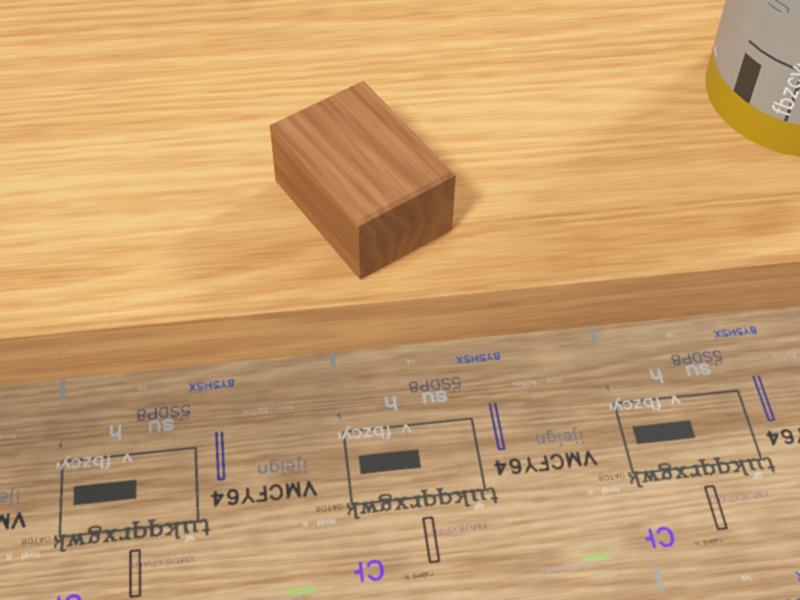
Does the width of the block @ (363, 178) exceed 3 centimetres? Yes or no? Yes
What depth would a depth sensor at the camera report for the block @ (363, 178)? Give it in centimetres. Close to 39.2 centimetres.
